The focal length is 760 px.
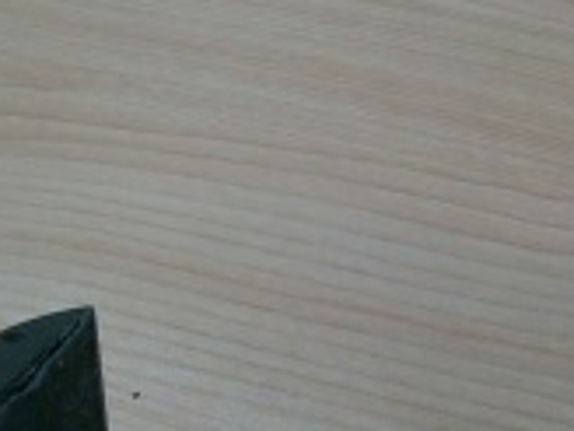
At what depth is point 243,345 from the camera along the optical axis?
0.539ft

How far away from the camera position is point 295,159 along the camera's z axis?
8.10 inches

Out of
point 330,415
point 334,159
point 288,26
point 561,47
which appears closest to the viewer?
point 330,415

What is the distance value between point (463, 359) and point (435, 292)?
0.02 meters

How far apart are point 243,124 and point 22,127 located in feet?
0.21

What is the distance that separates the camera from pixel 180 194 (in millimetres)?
200

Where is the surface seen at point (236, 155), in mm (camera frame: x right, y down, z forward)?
(-13, -15, 209)

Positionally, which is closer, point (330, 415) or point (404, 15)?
point (330, 415)

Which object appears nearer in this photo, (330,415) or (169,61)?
(330,415)

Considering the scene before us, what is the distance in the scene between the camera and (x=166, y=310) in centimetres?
17.3

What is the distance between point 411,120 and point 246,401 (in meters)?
0.10

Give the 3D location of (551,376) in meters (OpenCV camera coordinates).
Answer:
(0.055, 0.033, 0.150)

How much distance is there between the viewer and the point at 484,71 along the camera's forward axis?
0.23 meters

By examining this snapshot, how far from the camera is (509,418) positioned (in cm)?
14.5

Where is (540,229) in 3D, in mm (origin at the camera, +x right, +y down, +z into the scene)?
(61, 3, 179)

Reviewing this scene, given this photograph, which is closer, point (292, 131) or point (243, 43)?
point (292, 131)

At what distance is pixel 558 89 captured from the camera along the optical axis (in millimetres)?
216

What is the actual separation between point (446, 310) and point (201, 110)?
0.319ft

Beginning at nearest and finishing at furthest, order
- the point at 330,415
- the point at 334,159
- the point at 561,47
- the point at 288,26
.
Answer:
the point at 330,415, the point at 334,159, the point at 561,47, the point at 288,26

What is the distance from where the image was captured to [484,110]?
0.697ft

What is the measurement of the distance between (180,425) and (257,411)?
0.051 feet

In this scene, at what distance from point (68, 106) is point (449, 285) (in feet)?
0.41

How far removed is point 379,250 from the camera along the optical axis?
180 mm
